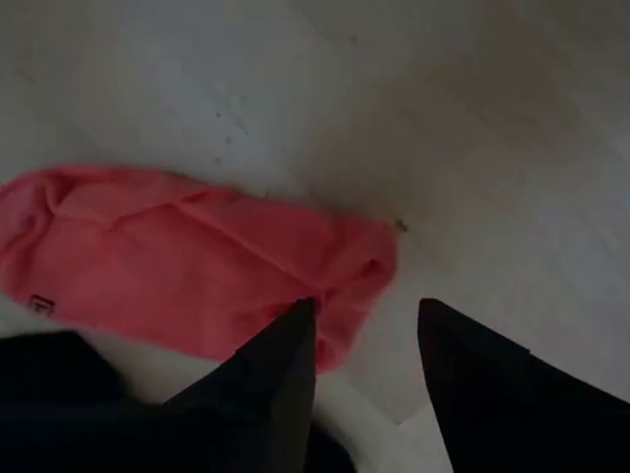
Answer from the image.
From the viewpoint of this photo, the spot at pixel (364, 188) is six inches away.
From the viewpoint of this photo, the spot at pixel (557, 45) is five inches away.
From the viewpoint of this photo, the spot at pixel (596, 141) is six inches away.
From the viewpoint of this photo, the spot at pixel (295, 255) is six inches away.
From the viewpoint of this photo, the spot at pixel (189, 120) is six inches away.
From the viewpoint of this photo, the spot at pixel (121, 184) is six inches away.
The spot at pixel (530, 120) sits six inches from the camera.
